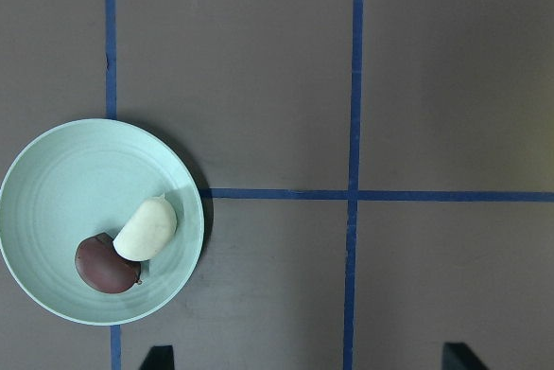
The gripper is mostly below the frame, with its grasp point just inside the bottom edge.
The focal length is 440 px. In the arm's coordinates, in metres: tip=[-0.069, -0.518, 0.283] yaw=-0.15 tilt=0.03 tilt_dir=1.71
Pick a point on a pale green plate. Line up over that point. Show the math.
Pale green plate: at (76, 184)
Where the gripper would land: (286, 232)
Gap right in the image ≈ -0.212 m
Gap up in the image ≈ 0.052 m
Image right, in the arm's axes = (cos(yaw), sin(yaw)) = (cos(-0.15), sin(-0.15)) = (0.989, -0.149)
Image up, in the arm's axes = (-sin(yaw), cos(yaw)) = (0.149, 0.989)
Move = gap right × image right + gap up × image up = -0.212 × (0.989, -0.149) + 0.052 × (0.149, 0.989) = (-0.202, 0.083) m
Target = tip + move = (-0.069, -0.518) + (-0.202, 0.083) = (-0.271, -0.435) m
Length of the move = √((-0.202)² + 0.083²) = 0.218 m
Lined up to begin with (within 0.02 m)? 0.218 ≥ 0.02, so no
